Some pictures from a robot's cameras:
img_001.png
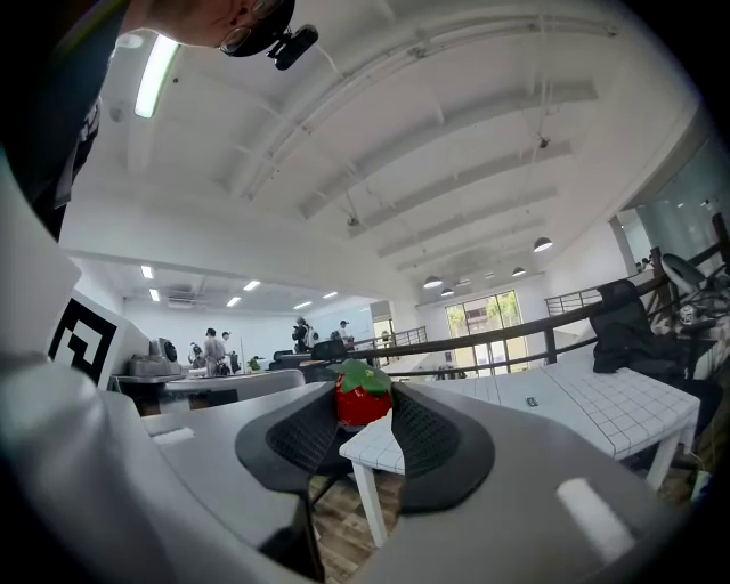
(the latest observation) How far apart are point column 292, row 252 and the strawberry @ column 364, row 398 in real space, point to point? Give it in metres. 3.28
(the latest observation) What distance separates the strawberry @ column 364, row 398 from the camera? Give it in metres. 0.09
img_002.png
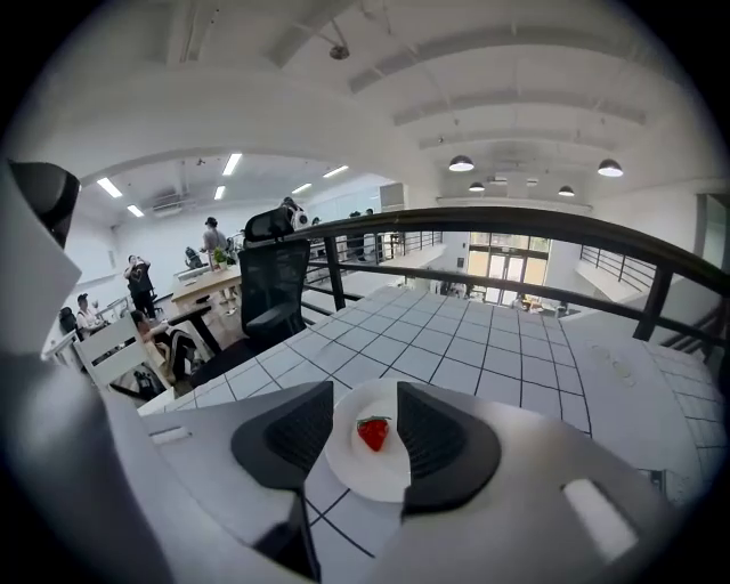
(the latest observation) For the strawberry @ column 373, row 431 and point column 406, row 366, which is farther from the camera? point column 406, row 366
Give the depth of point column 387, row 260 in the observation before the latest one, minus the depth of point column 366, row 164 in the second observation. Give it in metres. 2.86
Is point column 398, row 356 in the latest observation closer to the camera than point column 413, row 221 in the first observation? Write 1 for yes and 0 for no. 1
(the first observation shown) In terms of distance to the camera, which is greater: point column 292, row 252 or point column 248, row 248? point column 292, row 252
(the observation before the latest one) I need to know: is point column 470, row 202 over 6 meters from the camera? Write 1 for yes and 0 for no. 0
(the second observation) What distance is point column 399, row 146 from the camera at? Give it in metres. 3.56
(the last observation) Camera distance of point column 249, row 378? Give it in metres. 0.26
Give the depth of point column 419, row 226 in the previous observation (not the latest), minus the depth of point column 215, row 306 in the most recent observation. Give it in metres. 1.53
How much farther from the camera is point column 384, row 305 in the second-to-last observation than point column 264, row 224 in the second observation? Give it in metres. 5.14
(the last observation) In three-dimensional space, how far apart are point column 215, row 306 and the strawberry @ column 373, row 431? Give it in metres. 4.09
